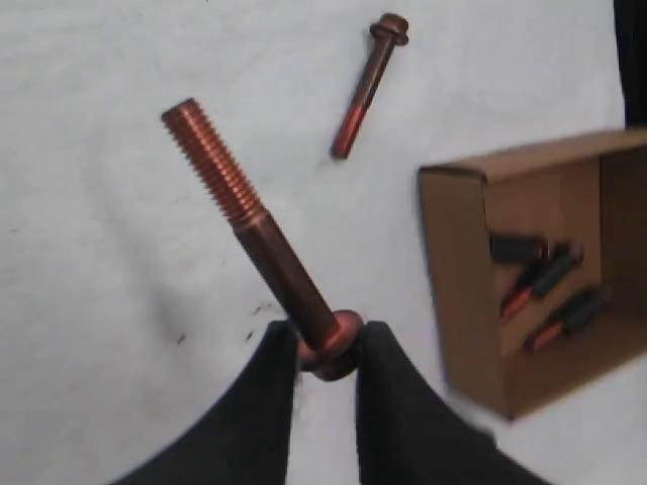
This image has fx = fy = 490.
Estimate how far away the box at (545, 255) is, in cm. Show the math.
True size ≈ 14.6 cm
Endpoints: (529, 145), (566, 394)
Size in the image = √((566 - 529)² + (394 - 145)²) = 252 px
Distance = focal length · true size / size in the image = 490 · 14.6 / 252 = 28.4 cm
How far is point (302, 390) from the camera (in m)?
0.275
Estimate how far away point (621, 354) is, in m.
0.311
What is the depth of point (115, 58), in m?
0.200
